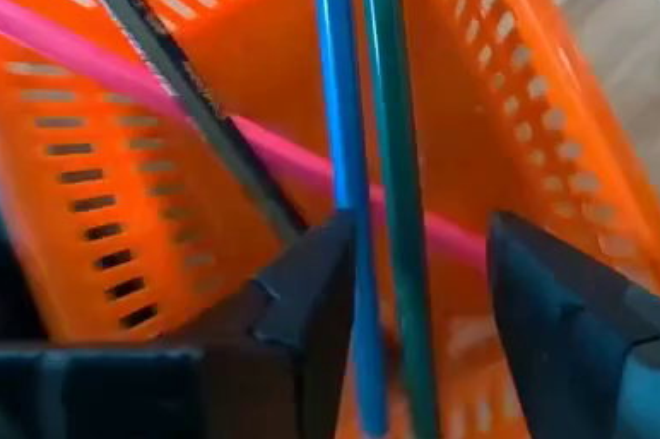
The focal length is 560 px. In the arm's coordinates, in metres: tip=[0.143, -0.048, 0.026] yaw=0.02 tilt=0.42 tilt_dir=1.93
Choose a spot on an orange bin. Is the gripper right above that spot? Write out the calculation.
Orange bin: pixel (513, 86)
Going straight down, the gripper lands at: (430, 237)
Gap right in the image ≈ 0.019 m
Gap up in the image ≈ 0.033 m
Image right, in the arm's axes = (cos(yaw), sin(yaw)) = (cos(0.02), sin(0.02)) = (1.000, 0.020)
Image up, in the arm's axes = (-sin(yaw), cos(yaw)) = (-0.020, 1.000)
Move = gap right × image right + gap up × image up = 0.019 × (1.000, 0.020) + 0.033 × (-0.020, 1.000) = (0.018, 0.033) m
Target = tip + move = (0.143, -0.048) + (0.018, 0.033) = (0.161, -0.015) m
Distance to move = √(0.018² + 0.033²) = 0.038 m
Lined up (within 0.02 m)? 0.038 ≥ 0.02, so no
